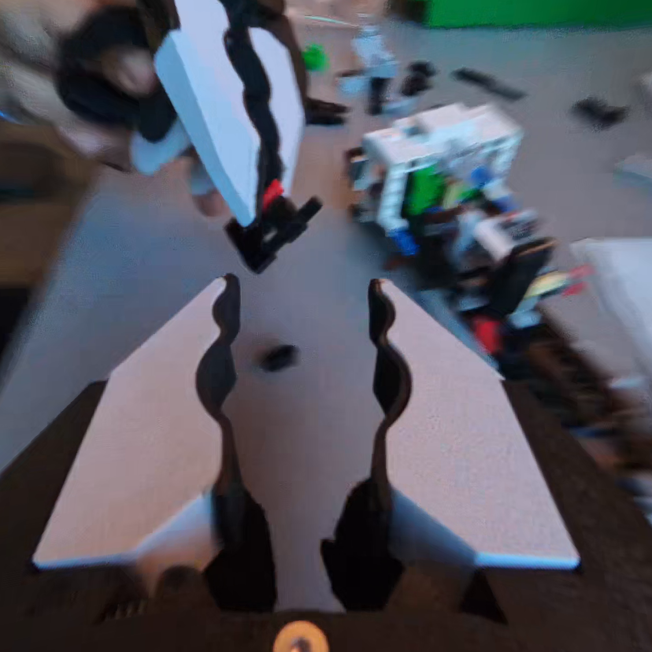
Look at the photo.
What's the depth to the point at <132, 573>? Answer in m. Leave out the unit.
0.06

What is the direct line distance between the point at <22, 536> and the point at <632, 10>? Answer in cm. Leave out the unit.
60

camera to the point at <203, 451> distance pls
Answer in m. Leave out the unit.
0.08

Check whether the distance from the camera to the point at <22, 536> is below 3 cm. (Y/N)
N.

